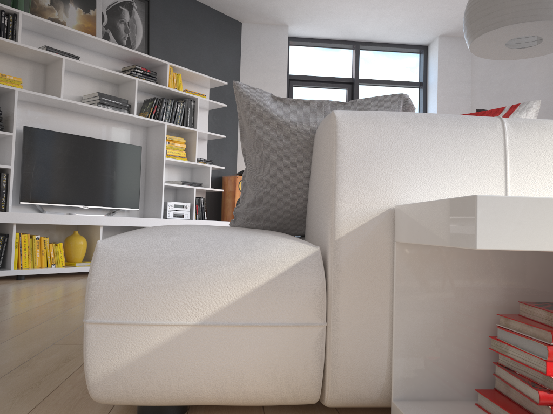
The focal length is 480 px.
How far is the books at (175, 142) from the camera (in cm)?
496.3
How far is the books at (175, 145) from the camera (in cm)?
496.5
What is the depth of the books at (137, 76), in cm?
466.6
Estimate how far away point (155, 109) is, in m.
4.673
